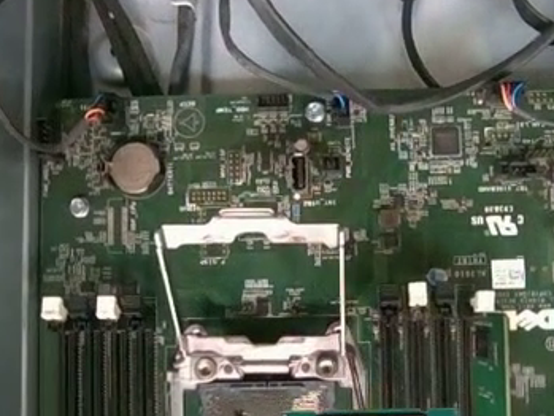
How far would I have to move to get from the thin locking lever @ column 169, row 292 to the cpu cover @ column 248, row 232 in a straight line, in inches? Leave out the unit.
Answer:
1.5
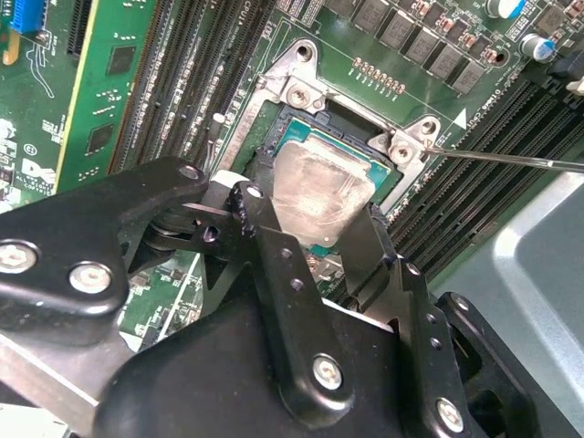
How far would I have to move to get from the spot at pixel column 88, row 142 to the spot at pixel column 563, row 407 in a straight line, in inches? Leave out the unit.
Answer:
7.2
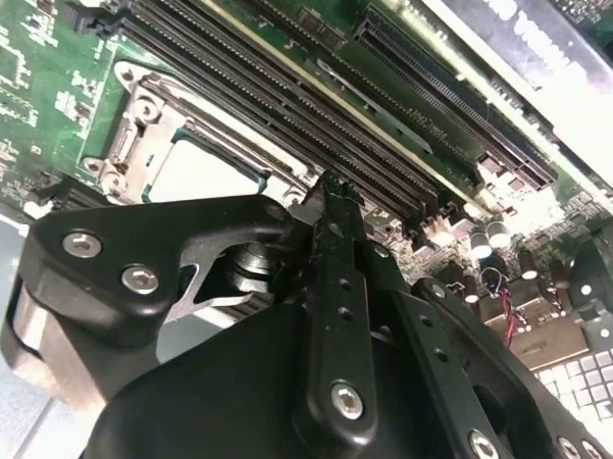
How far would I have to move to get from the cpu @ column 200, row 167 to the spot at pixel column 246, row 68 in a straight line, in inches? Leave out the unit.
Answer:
1.9
